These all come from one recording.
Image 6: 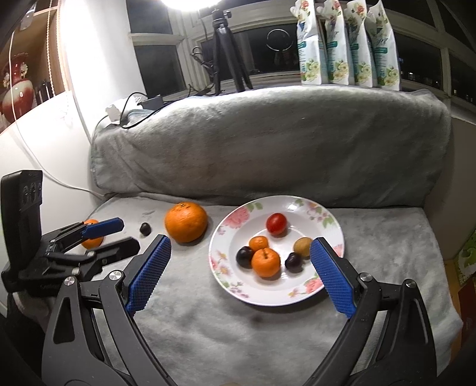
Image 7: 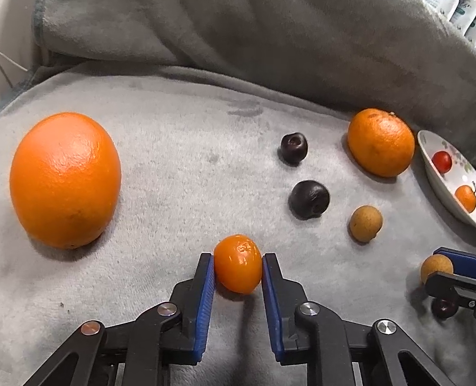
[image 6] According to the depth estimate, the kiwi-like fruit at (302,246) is 21 cm from the camera.
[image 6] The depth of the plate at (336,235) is 21 cm.
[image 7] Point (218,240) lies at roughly 14 cm from the camera.
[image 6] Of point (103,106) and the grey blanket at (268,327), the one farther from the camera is point (103,106).
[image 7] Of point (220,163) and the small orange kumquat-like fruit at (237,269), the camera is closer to the small orange kumquat-like fruit at (237,269).
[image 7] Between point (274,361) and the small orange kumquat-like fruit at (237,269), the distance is 5 cm.
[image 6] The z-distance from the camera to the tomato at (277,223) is 25 cm.
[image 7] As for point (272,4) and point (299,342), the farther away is point (272,4).
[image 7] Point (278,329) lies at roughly 7 cm from the camera.
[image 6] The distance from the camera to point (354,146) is 22 cm.
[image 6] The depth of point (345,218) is 26 cm.
